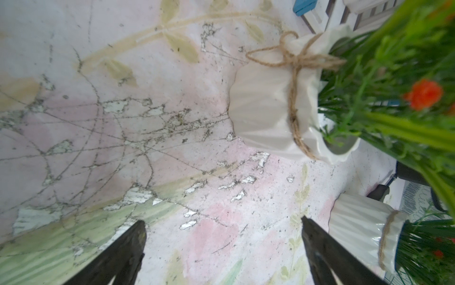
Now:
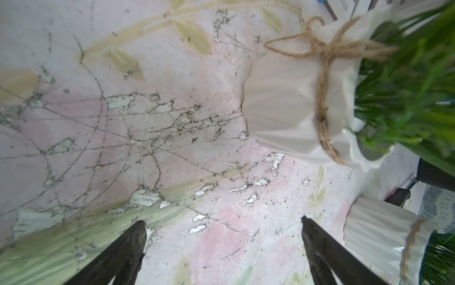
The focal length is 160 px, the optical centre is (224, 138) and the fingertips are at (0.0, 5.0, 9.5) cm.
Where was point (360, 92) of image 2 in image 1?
[323, 96]
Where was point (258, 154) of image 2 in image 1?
[245, 153]
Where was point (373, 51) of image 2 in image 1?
[328, 62]
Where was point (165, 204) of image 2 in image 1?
[157, 201]
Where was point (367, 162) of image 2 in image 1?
[333, 156]
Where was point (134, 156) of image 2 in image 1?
[128, 156]
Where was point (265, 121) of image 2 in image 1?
[249, 122]
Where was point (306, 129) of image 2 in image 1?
[282, 128]
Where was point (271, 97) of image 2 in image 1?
[253, 101]
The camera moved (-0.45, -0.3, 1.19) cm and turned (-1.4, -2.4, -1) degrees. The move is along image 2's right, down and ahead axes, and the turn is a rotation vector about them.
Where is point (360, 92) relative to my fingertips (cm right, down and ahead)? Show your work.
Match in image 1: (323, 96)
Lens distortion: small
Without the rotation = (323, 96) rotated by (1.4, 2.4, 1) degrees = (334, 92)
Disparity in x = 334 − 360 = -26 px
Pixels from centre = 334 − 224 = 110 px
Depth = (focal length × move right − pixels from centre × move ahead) ÷ disparity = (160 × (-0.45) − 110 × 1.19) ÷ (-26) = (-72 − 130.9) ÷ (-26) = -202.9 ÷ (-26) = 7.8 cm
Right of the camera ≈ 6.6 cm
Down from the camera ≈ -2.1 cm
Offset = (right, down, depth) − fingertips = (6.6, -2.1, 7.8) − (0.0, 5.0, 9.5) = (6.6, -7.1, -1.7) cm
Is that point where the fingertips would close? no
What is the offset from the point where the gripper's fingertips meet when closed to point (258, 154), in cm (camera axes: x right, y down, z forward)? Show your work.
Match in image 1: (245, 153)
Lens distortion: small
Without the rotation = (245, 153) rotated by (1.4, 2.4, 1) degrees = (252, 150)
Disparity in x = 252 − 258 = -6 px, too small to triangulate
Depth by eye ≈ 15.5 cm
Right of the camera ≈ 3.3 cm
Down from the camera ≈ 1.4 cm
Offset = (right, down, depth) − fingertips = (3.3, 1.4, 15.5) − (0.0, 5.0, 9.5) = (3.3, -3.6, 6.0) cm
Is that point where the fingertips would close? no
